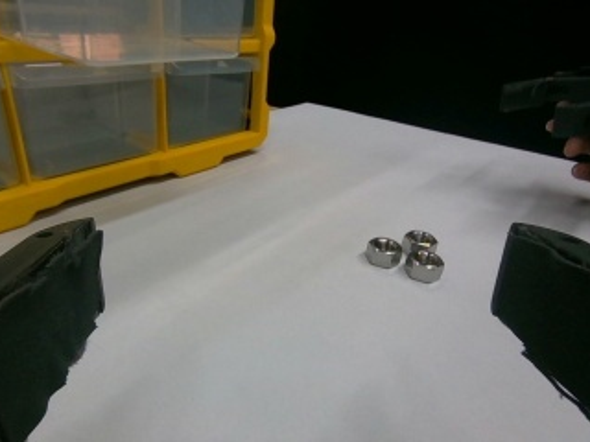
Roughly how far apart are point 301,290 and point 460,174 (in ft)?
0.97

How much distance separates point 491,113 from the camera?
65.8cm

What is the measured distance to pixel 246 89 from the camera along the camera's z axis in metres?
0.42

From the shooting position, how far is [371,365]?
0.20 meters

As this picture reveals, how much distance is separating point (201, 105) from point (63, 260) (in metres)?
0.33

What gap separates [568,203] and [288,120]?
1.186 ft

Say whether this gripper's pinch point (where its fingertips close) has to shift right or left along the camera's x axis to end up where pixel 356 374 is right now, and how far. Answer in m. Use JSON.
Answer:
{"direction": "right", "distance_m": 0.029}

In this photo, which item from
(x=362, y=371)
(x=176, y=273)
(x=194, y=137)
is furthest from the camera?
(x=194, y=137)

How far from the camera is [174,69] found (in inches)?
12.85

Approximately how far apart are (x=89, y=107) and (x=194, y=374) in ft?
0.73

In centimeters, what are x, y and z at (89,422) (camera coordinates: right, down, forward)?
(-8.1, 8.0, 15.1)

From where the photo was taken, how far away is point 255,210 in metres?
0.33

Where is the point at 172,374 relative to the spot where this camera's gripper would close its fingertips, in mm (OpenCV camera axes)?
(-55, 62, 62)

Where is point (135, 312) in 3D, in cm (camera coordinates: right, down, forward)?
(-8.6, 4.9, 20.8)

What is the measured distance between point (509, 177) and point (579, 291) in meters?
0.43

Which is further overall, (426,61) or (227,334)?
(426,61)

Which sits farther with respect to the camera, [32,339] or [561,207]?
[561,207]

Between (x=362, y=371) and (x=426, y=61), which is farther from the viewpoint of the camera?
(x=426, y=61)

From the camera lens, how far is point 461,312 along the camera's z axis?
0.24 meters

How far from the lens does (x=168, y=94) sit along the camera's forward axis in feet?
1.13

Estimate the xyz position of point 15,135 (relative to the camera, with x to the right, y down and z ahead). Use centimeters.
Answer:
(-18.9, -5.8, 25.4)

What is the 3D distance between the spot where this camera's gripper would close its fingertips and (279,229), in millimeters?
193

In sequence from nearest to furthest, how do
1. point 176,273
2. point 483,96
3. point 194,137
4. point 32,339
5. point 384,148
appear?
point 32,339, point 176,273, point 194,137, point 384,148, point 483,96

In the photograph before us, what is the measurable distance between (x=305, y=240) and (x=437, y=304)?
0.324ft

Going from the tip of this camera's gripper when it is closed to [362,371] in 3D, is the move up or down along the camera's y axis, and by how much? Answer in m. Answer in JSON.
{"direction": "down", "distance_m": 0.064}

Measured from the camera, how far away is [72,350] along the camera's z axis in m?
0.07

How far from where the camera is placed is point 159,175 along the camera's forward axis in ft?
1.22
